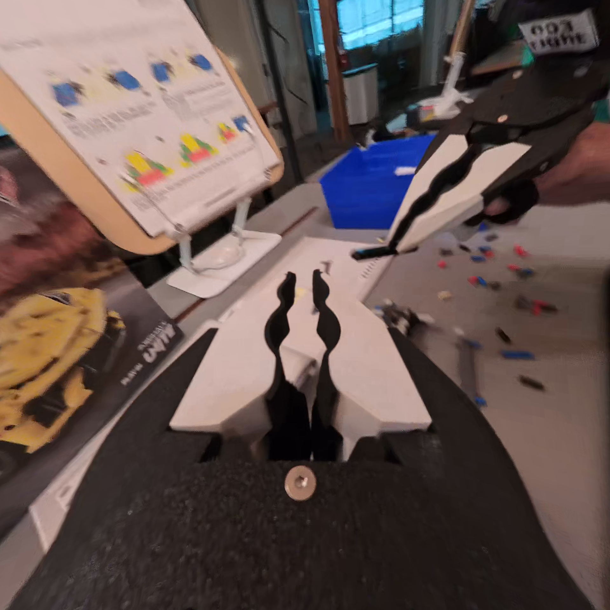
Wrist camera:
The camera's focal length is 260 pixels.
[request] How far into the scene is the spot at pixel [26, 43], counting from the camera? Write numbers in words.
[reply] Twenty-nine centimetres.
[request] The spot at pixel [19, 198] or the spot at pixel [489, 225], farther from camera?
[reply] The spot at pixel [489, 225].
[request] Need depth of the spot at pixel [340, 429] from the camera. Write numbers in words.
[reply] Seven centimetres.
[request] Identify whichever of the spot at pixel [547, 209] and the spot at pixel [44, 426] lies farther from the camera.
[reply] The spot at pixel [547, 209].
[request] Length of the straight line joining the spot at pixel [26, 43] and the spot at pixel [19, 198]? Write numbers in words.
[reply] Twenty-one centimetres.
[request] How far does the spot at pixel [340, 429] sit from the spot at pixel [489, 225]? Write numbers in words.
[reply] Forty-eight centimetres.
